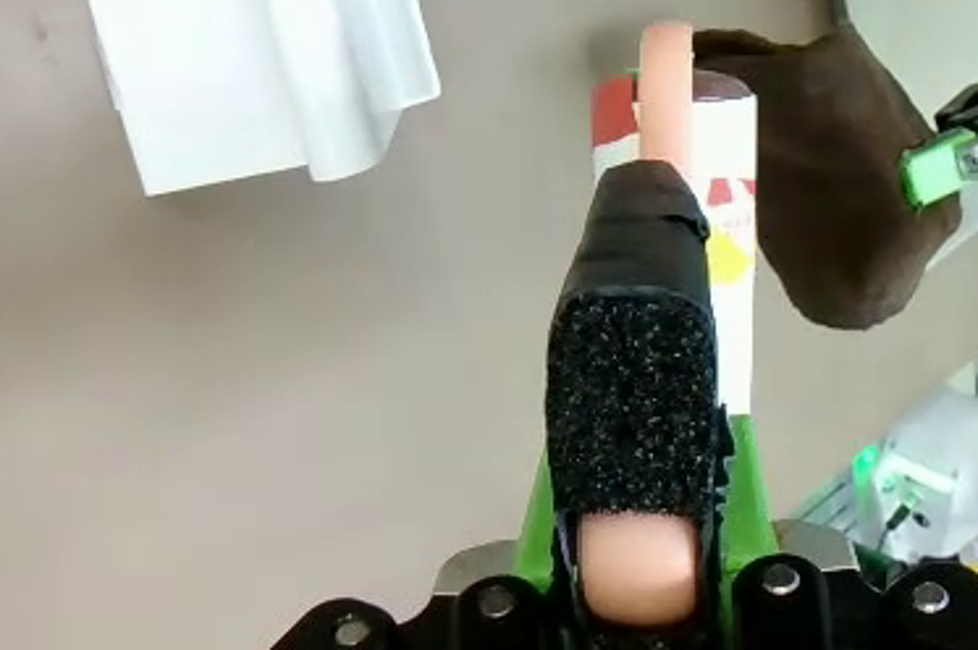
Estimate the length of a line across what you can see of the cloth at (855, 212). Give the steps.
Real size ≈ 12.1 cm
Opposite edges: (798, 47), (891, 315)
Size in pixels = √((891 - 798)² + (315 - 47)²) = 284 px
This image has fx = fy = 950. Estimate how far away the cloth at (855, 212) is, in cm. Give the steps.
Depth = focal length · real size / size in pixels = 950 · 12.1 / 284 = 40.5 cm
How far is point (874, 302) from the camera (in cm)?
39.1
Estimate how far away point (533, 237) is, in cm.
47.8
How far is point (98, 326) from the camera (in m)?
0.343
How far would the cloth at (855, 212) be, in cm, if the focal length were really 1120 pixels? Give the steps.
Depth = focal length · real size / size in pixels = 1120 · 12.1 / 284 = 47.7 cm
